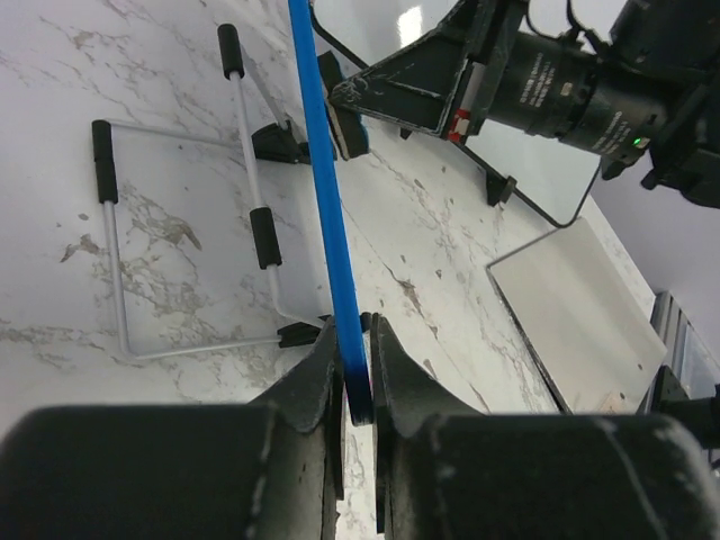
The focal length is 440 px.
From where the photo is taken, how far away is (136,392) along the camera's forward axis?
0.237m

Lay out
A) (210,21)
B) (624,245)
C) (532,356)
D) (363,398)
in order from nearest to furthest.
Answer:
(363,398) < (210,21) < (532,356) < (624,245)

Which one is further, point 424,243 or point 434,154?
point 434,154

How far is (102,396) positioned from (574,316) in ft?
1.656

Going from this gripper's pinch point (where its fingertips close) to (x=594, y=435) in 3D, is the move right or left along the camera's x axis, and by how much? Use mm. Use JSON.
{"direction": "right", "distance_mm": 19}

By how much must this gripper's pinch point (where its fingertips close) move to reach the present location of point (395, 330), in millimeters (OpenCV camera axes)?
(26, 30, 218)

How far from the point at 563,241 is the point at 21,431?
0.653 meters

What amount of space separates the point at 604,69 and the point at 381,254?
211mm

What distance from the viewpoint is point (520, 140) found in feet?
1.692

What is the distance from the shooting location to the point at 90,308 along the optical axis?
0.239 m

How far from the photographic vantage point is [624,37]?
24.3 centimetres

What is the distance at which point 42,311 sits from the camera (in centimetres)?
22.5

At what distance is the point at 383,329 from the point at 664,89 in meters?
0.252

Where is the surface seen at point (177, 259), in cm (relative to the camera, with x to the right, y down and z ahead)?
(-12.0, -0.8, 27.8)

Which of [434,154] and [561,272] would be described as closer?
[434,154]

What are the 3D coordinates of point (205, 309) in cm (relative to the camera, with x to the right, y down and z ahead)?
(-10.1, 2.4, 27.7)

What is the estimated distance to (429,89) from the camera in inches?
11.24

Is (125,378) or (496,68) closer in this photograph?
(125,378)

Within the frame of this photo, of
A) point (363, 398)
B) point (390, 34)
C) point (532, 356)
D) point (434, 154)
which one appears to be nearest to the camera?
point (363, 398)

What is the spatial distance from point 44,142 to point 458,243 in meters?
0.358

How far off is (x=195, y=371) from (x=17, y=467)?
0.804 ft

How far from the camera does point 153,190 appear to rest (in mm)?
285

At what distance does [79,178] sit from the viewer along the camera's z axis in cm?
26.0

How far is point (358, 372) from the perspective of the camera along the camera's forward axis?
0.111 metres

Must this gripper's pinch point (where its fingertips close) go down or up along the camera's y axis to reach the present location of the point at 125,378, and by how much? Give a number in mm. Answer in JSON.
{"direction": "down", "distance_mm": 39}

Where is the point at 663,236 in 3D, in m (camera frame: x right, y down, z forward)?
(0.520, -0.061, 0.764)

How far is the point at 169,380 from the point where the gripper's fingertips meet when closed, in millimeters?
155
